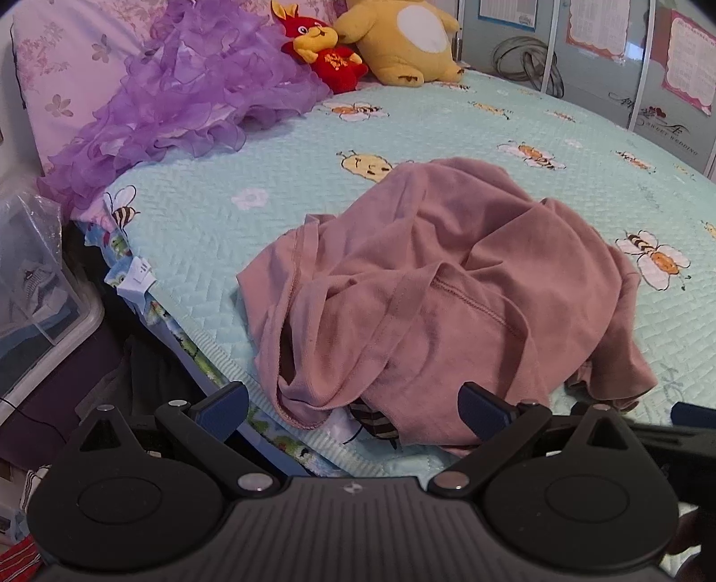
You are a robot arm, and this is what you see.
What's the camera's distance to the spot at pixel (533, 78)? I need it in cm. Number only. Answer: 164.9
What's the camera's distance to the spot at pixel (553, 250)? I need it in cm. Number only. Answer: 24.7
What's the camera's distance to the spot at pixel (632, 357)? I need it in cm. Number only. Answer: 17.7
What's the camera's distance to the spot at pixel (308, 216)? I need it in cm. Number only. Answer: 33.0
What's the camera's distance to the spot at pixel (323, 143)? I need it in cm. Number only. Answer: 52.0
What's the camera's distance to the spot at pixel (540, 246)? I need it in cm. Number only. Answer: 25.4
